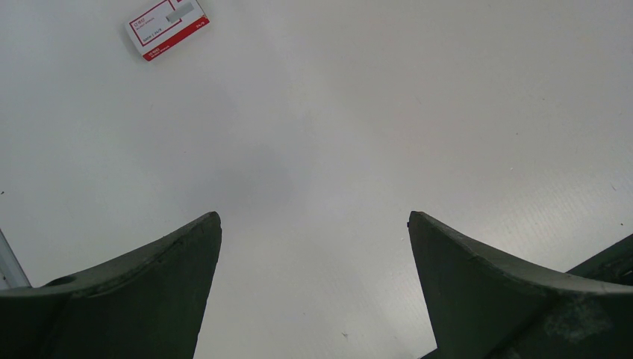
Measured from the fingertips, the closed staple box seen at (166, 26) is 248 millimetres away.
